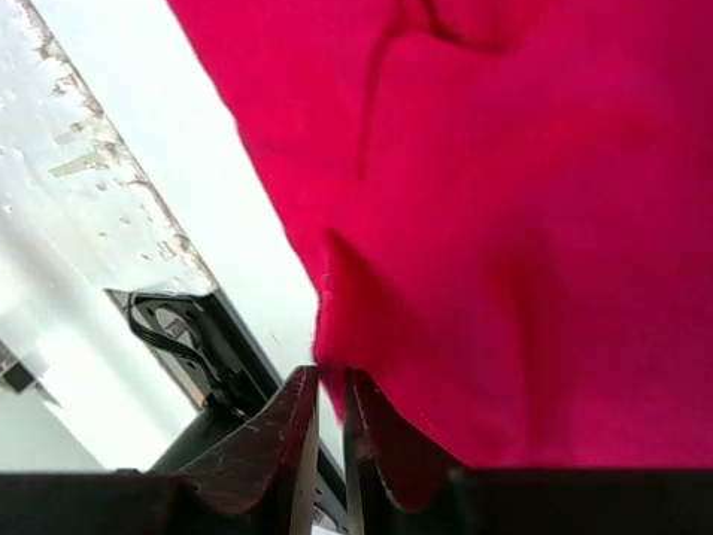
Looking at the spot at pixel (330, 78) and the spot at pixel (575, 128), the one further back is the spot at pixel (330, 78).
Measured point to point, the spot at pixel (330, 78) and the spot at pixel (575, 128) are 5.8 centimetres apart.
The spot at pixel (169, 79) lies at roughly 18.9 centimetres from the camera.
Looking through the camera, the spot at pixel (403, 444) is about 9.1 centimetres away.
The camera depth at the spot at pixel (79, 184) is 26.9 centimetres.
Of the spot at pixel (152, 279) and the spot at pixel (233, 32), nearest the camera position is the spot at pixel (233, 32).
A straight line from the spot at pixel (403, 444) to the spot at pixel (233, 32) would be 11.4 centimetres long.
The segment joining the spot at pixel (79, 184) and the spot at pixel (152, 279) has a length of 5.6 centimetres.
